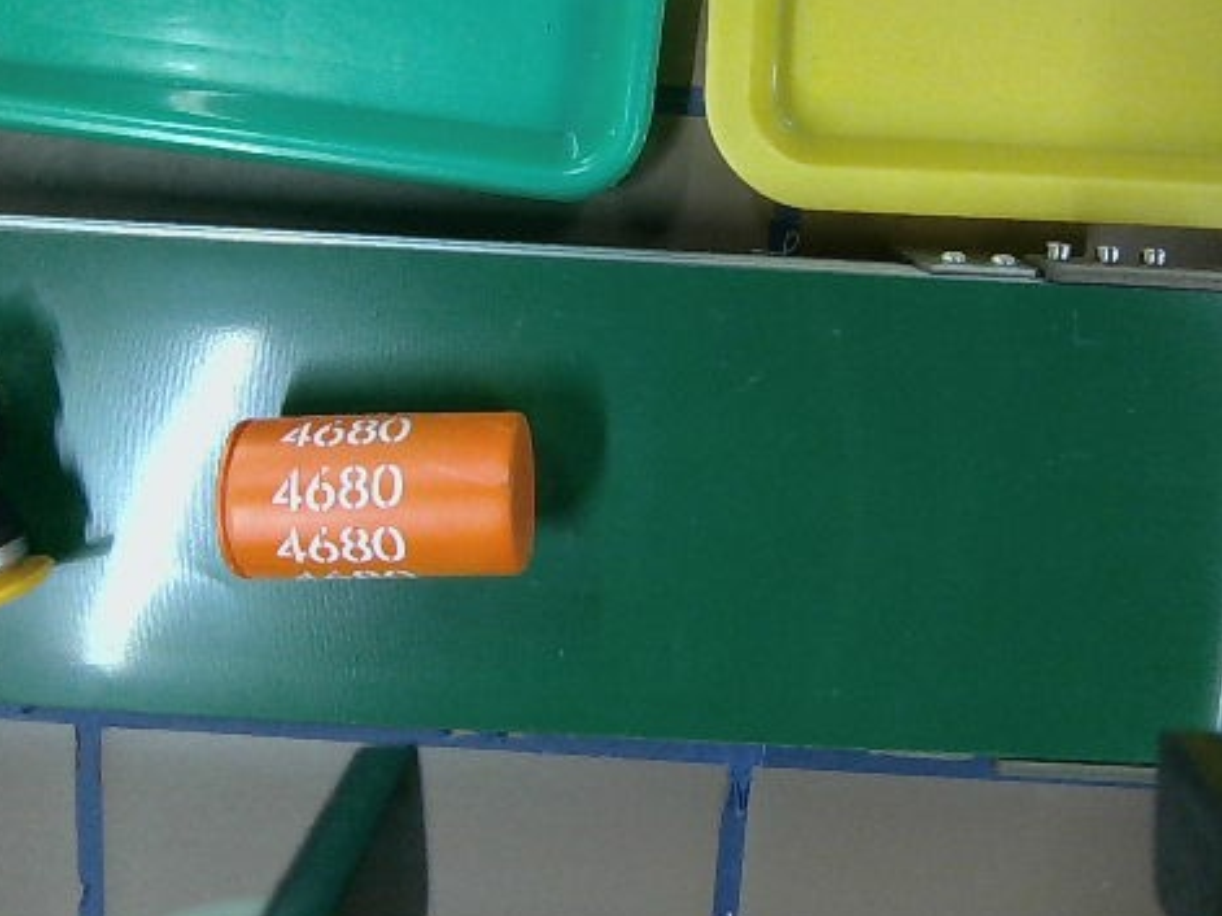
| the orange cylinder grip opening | 4.5 cm |
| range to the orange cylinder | 33.0 cm |
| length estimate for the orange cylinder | 8.6 cm |
